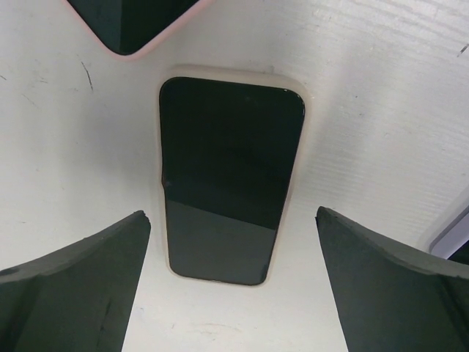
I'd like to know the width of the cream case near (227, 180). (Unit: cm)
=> 7.5cm
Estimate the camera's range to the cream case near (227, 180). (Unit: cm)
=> 16.8cm
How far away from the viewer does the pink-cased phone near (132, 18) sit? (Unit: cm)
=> 12.0cm
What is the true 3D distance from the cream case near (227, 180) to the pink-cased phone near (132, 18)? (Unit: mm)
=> 92mm
